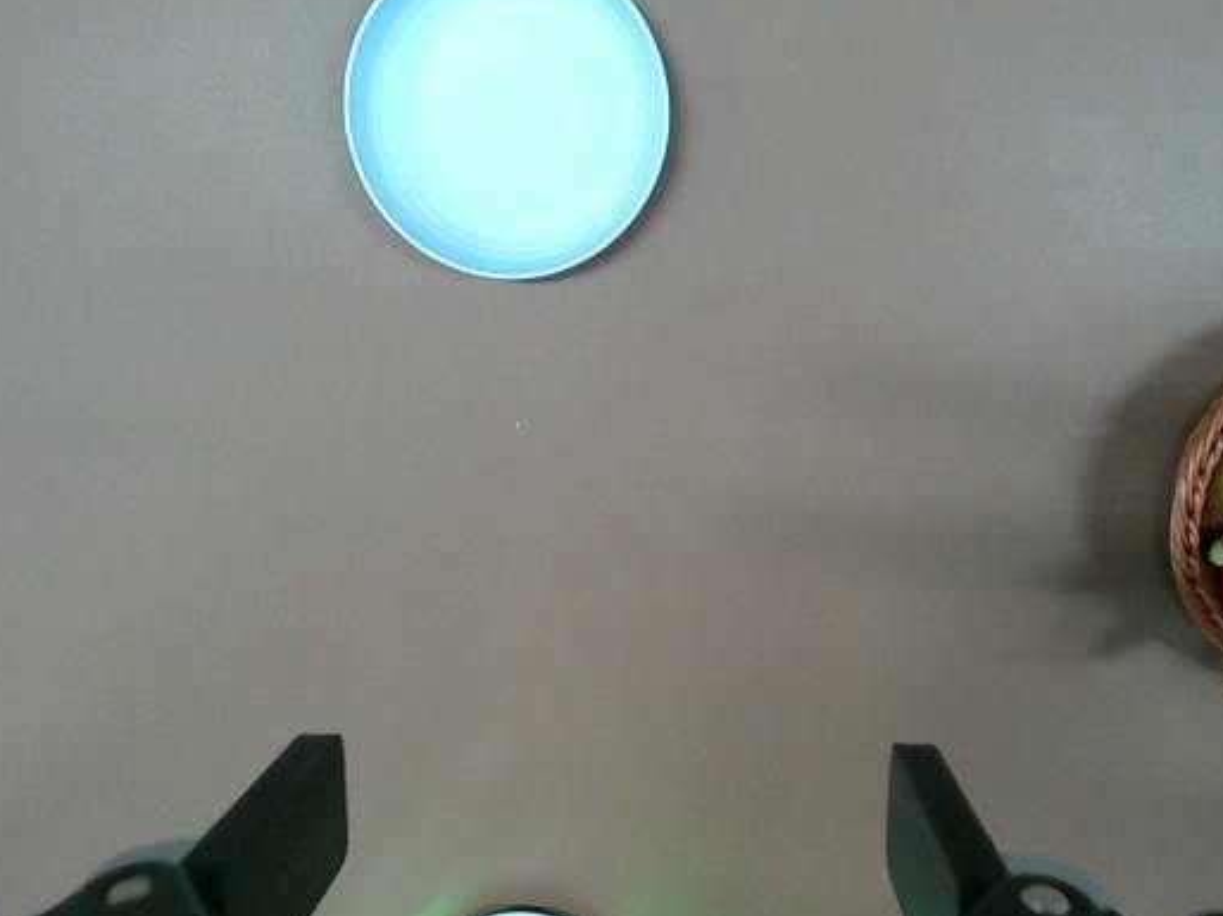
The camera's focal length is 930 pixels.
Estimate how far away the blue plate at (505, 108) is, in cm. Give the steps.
True size: about 19.8 cm
Edges: (343, 109), (672, 109)
Size in pixels = 672 - 343 = 329 px
Distance from the camera = focal length * true size / size in pixels = 930 * 19.8 / 329 = 56.0 cm
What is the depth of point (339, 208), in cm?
59.0
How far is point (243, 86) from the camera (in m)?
0.573
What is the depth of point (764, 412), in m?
0.621
